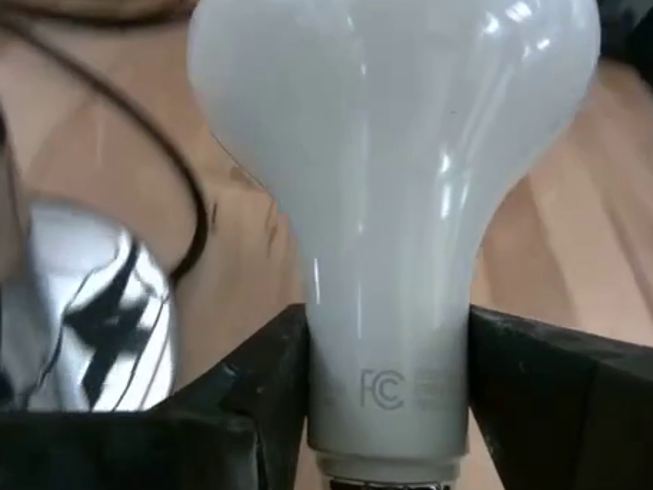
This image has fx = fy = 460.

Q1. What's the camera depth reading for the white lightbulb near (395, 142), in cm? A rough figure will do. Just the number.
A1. 9

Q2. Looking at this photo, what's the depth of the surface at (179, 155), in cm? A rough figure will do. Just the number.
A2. 19

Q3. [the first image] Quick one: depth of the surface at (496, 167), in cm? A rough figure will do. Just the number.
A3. 10

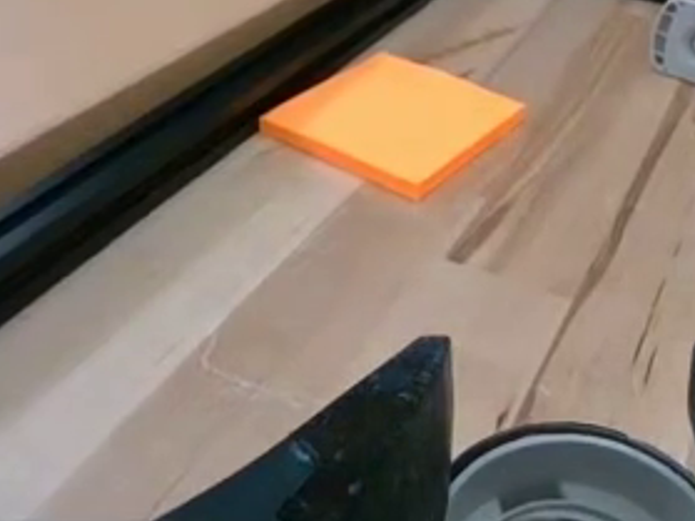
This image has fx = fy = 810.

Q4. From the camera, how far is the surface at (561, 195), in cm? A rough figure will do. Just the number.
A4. 29

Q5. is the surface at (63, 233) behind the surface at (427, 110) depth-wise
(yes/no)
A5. No.

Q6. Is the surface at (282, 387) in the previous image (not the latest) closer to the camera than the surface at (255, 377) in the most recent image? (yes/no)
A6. Yes.

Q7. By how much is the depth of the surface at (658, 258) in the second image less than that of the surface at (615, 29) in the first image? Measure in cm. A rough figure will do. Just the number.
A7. 18

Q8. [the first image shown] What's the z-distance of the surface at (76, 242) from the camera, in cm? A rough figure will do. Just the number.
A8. 14

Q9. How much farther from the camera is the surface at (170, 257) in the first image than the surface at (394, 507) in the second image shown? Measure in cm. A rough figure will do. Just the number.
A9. 8

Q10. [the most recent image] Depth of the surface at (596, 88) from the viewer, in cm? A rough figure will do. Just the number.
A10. 35

